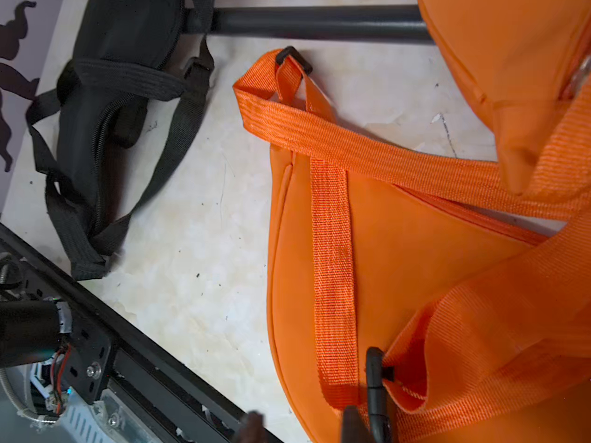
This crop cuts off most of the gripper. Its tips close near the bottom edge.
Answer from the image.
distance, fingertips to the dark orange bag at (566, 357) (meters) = 0.14
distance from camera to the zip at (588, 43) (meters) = 0.10
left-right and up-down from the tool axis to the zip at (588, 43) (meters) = right: 0.09, up: 0.10
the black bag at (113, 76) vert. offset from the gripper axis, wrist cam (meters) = up: 0.09
